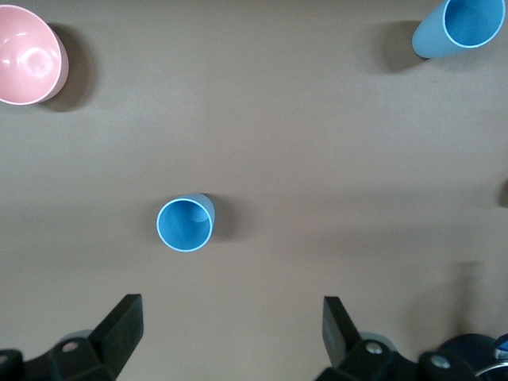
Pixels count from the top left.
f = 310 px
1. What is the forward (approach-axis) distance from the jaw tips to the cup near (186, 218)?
approx. 35.9 centimeters
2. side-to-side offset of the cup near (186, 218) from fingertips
left by 10.5 centimeters
